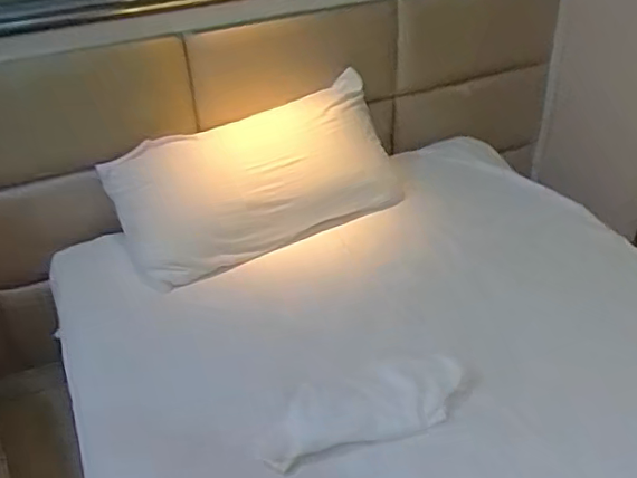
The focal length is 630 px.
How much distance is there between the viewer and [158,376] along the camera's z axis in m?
1.241

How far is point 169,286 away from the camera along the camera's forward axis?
1.403m

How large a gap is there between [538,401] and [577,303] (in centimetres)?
51.8

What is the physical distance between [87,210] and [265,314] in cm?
52.4

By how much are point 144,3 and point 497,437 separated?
4.219 feet

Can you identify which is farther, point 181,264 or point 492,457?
point 181,264

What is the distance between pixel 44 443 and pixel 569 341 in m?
1.563

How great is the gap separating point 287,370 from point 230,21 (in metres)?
0.924

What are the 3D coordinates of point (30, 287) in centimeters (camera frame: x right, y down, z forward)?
(-72.3, 12.2, 158.8)

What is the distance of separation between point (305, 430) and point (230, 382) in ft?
0.647

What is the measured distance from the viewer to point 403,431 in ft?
3.494

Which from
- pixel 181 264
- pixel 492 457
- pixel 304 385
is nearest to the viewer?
pixel 492 457

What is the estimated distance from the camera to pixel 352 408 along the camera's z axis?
3.612 feet

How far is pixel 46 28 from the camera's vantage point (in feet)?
5.419

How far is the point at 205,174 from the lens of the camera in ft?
4.965

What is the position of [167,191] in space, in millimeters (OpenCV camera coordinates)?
(-361, -113, 1507)

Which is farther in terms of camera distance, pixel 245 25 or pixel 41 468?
pixel 41 468

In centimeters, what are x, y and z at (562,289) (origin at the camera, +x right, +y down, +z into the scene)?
(60.5, 12.6, 156.6)

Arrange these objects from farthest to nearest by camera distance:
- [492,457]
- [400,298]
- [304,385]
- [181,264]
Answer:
[400,298], [181,264], [304,385], [492,457]

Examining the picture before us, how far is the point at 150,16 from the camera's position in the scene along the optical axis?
160.3 cm

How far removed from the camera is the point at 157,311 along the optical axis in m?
1.417

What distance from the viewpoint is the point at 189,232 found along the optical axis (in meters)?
1.453

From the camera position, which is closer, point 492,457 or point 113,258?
point 492,457
